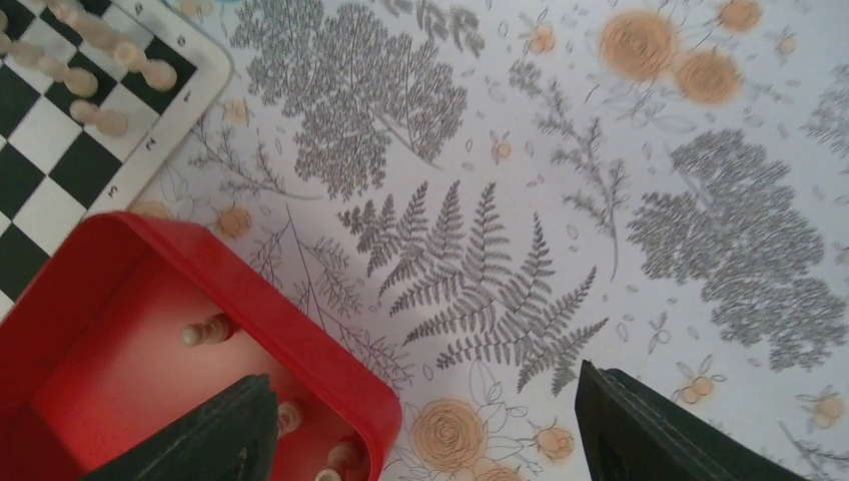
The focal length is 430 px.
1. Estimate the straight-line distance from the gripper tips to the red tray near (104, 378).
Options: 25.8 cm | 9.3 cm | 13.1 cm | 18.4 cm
25.8 cm
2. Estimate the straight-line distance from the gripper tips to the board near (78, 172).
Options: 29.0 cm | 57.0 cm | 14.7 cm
29.0 cm
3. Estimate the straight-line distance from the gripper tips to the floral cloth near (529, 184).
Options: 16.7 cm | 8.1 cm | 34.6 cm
16.7 cm
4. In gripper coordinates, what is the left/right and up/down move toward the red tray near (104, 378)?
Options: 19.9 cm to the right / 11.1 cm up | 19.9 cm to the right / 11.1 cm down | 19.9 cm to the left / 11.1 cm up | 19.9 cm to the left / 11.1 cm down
19.9 cm to the left / 11.1 cm down
